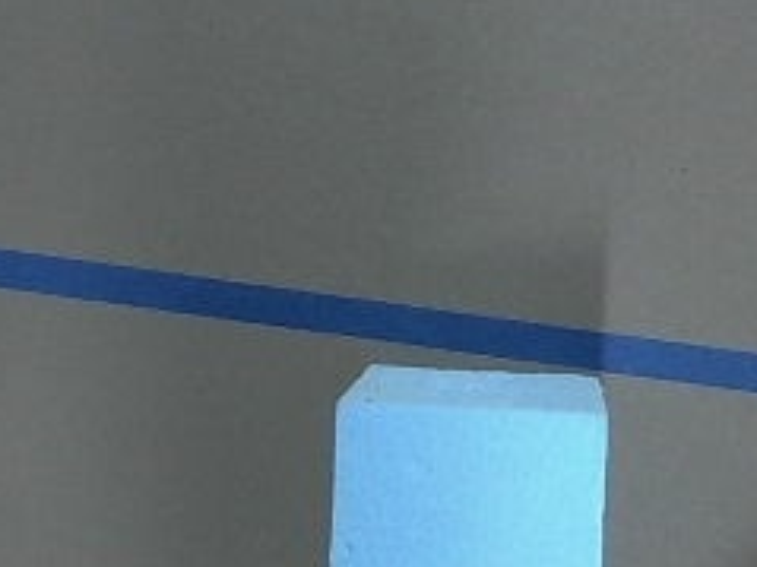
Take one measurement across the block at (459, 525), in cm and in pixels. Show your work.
Real span: about 5.1 cm
Edges: (334, 519), (600, 532)
Span in pixels = sqrt((600 - 334)^2 + (532 - 519)^2) = 266 px
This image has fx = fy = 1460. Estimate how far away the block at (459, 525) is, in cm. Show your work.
Depth = focal length * real span / span in pixels = 1460 * 5.1 / 266 = 28.0 cm
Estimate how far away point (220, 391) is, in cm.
37.7
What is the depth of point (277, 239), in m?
0.38
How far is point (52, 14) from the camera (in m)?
0.37
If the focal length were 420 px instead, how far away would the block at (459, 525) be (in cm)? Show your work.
Depth = focal length * real span / span in pixels = 420 * 5.1 / 266 = 8.1 cm
